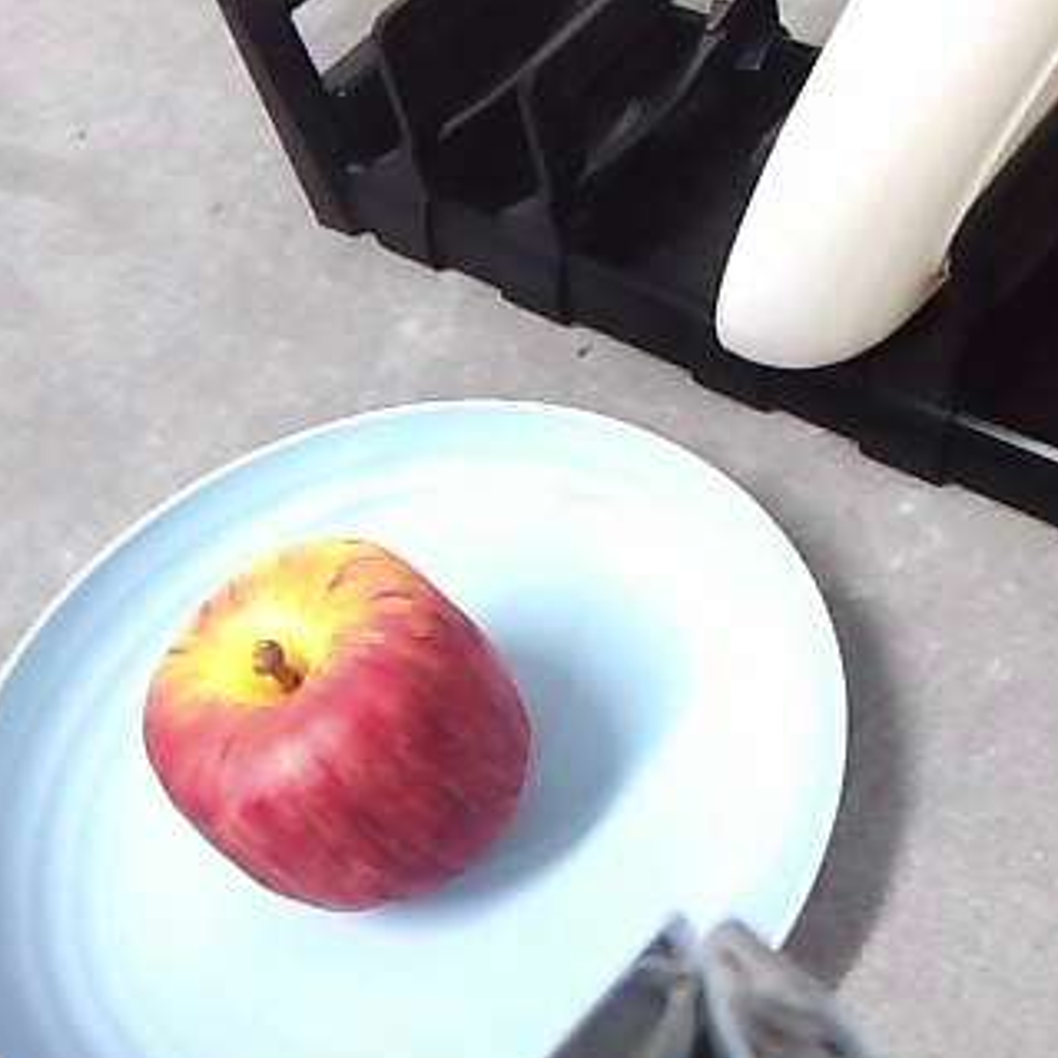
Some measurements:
Swinging the camera left or right would put the apple closer to the centre of view. Which is it?
a) right
b) left
b
Of left or right, which half of the picture lacks the apple?
a) right
b) left
a
